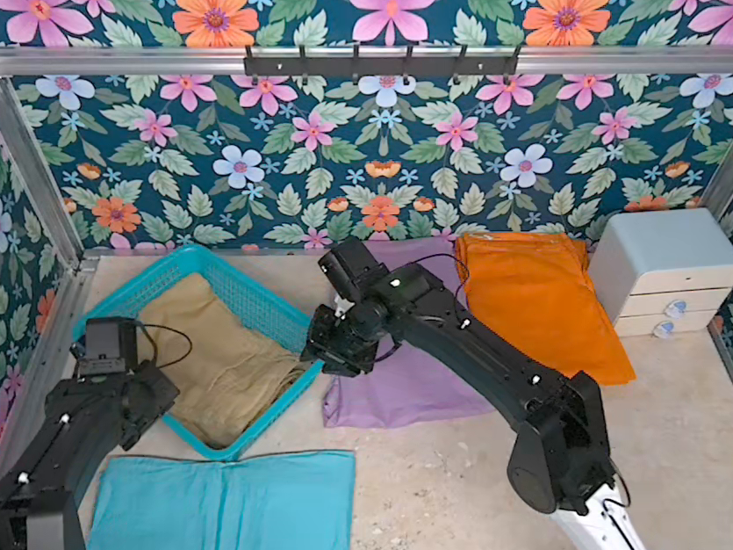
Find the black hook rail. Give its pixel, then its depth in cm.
(355, 66), 94.0 cm
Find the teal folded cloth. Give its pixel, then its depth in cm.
(260, 544), 86.2 cm
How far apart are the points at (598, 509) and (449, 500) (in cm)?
30.7
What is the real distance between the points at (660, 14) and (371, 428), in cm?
73.2
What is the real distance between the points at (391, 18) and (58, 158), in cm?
61.1
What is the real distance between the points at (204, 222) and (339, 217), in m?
0.256
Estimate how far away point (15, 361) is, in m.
1.090
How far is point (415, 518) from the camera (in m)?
0.905
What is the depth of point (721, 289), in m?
1.031
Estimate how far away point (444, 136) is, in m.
1.079
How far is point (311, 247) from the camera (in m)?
1.262
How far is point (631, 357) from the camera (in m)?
1.062
